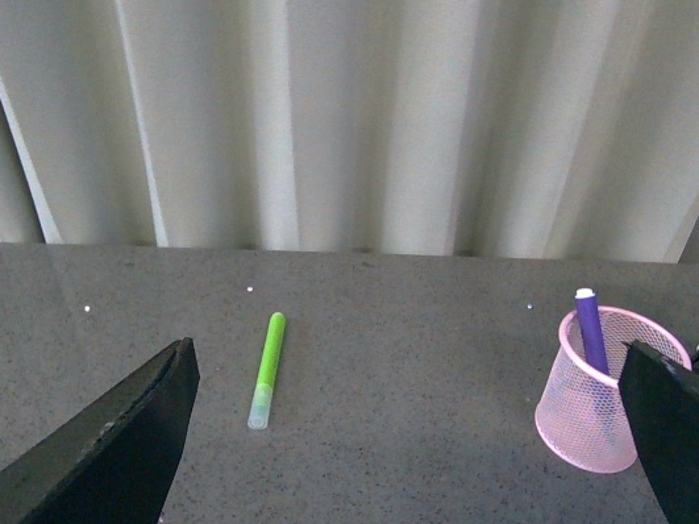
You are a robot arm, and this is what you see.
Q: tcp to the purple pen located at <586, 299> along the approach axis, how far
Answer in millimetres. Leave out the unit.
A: 246
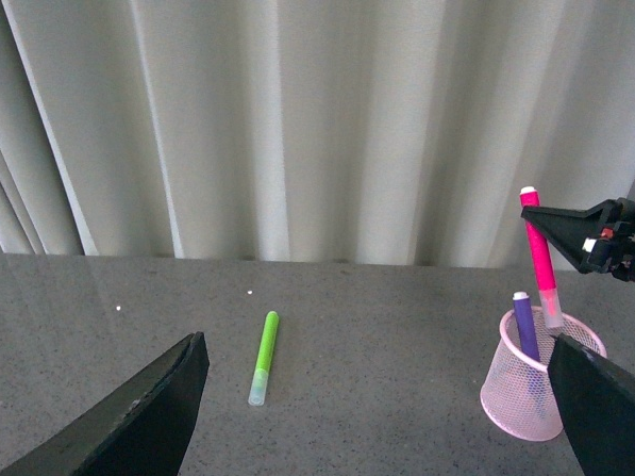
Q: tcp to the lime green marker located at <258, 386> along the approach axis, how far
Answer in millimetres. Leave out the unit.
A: 233
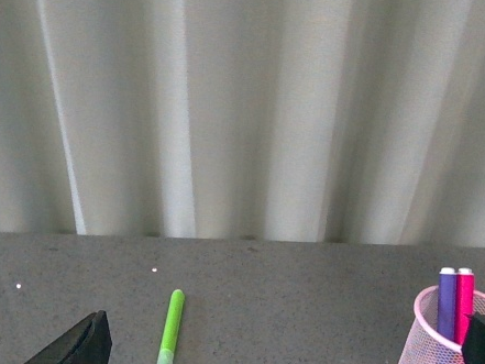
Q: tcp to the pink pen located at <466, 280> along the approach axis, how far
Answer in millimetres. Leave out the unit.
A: 222
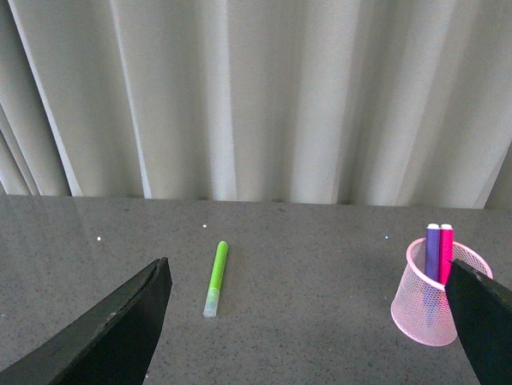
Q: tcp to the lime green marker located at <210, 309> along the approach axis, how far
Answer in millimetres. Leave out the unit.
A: 222
